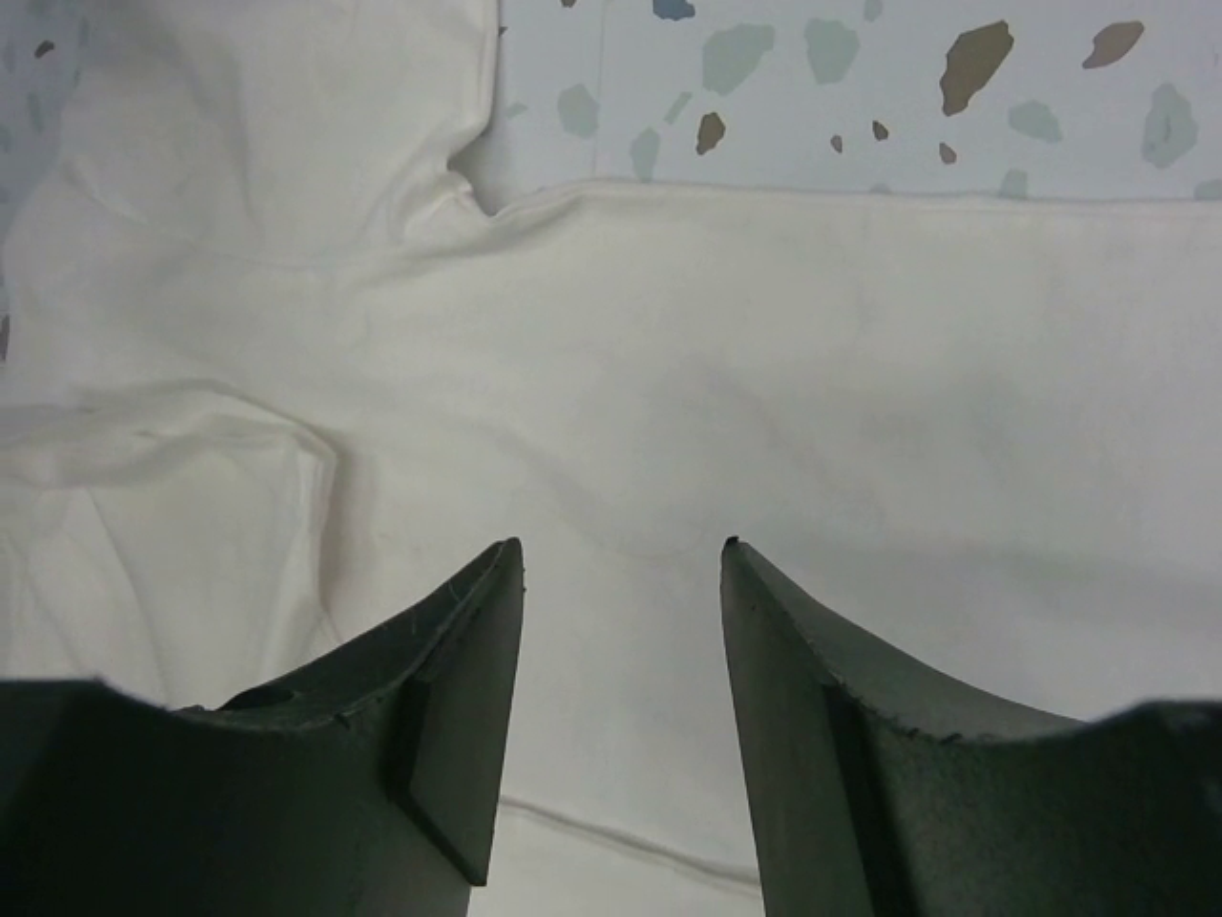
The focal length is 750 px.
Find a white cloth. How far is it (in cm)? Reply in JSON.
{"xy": [944, 402], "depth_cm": 20.7}
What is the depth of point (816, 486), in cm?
22.2
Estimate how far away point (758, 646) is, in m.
0.110
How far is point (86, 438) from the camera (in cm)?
34.8
